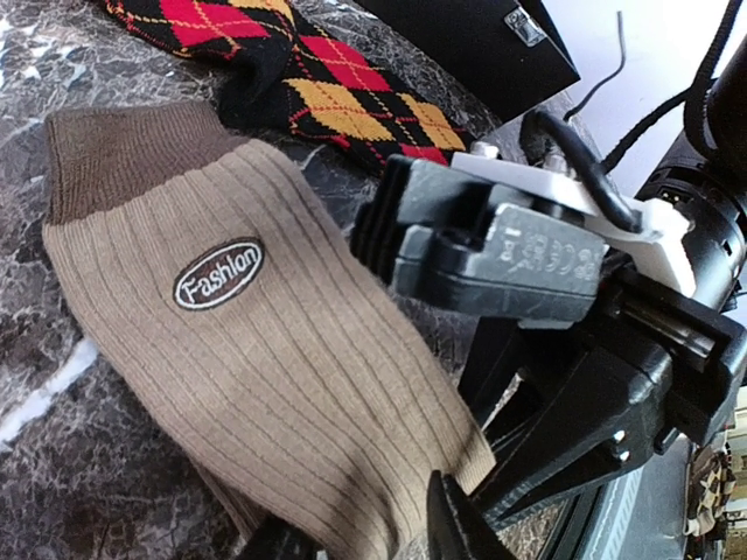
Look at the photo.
Q1. Taking the point where the gripper's fingers meet when closed as the origin, give the x, y, z location of the tan-brown ribbed fabric sock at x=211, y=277 in centimetres along the camera axes, x right, y down, z forward.
A1. [-4.4, -5.5, 1.2]

